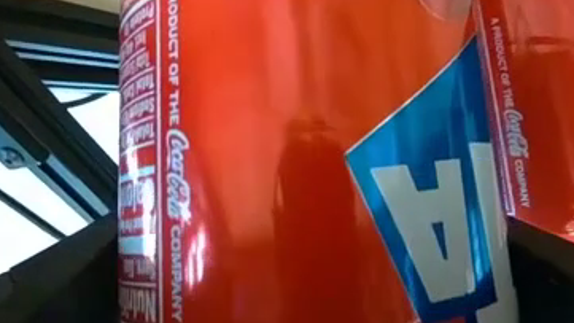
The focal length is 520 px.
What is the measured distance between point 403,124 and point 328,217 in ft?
0.054

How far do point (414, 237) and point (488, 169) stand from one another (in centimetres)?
1.8

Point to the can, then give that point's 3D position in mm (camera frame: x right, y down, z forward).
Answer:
(296,91), at (1, -9, 69)

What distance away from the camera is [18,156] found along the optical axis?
187 millimetres

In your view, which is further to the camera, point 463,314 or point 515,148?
point 515,148

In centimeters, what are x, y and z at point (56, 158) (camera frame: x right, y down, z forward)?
(-8.8, -0.1, 19.0)

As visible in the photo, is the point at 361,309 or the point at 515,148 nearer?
the point at 361,309

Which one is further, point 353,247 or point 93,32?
point 93,32

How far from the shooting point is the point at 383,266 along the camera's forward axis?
2.69 inches

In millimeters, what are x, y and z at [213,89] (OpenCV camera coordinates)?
(-10, -10, 71)

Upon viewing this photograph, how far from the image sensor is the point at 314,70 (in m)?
0.069

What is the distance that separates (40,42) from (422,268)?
0.597 feet

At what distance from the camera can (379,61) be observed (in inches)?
2.80

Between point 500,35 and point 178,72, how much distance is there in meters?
0.099

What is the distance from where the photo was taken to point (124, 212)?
81 millimetres

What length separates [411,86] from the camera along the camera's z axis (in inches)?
2.84

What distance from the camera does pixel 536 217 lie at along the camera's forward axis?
0.449 ft

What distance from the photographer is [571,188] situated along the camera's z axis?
0.133m
